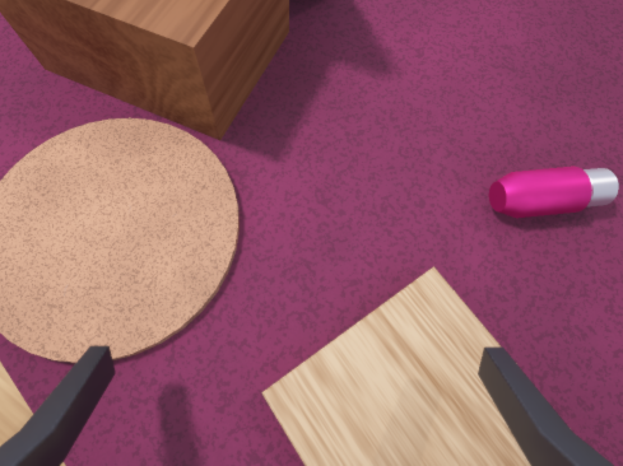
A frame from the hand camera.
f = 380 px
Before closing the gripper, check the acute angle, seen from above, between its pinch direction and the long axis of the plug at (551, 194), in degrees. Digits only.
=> 7
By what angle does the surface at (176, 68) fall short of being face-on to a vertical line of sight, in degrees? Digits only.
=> 90
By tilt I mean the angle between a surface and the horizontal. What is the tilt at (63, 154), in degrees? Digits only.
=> 0
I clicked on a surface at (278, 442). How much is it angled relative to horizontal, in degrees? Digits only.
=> 0
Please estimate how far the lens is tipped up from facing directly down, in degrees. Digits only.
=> 21
